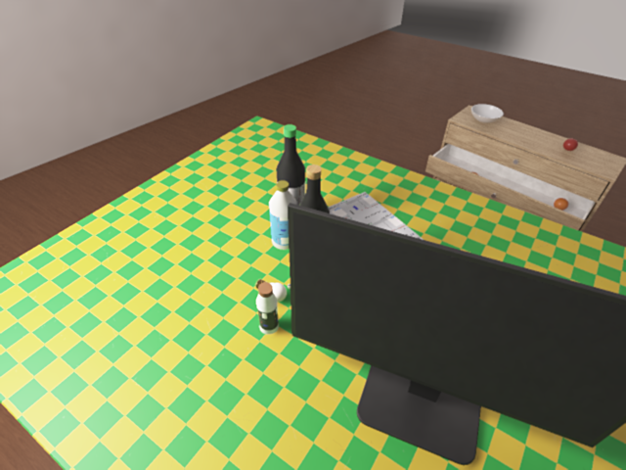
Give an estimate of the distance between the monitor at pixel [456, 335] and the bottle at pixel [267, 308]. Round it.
15 in or so.

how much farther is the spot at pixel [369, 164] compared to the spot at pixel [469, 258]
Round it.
Depth difference is 35 in.

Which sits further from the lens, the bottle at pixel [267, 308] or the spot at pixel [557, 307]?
The bottle at pixel [267, 308], it's more distant.

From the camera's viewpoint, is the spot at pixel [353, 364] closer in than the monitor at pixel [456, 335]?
no

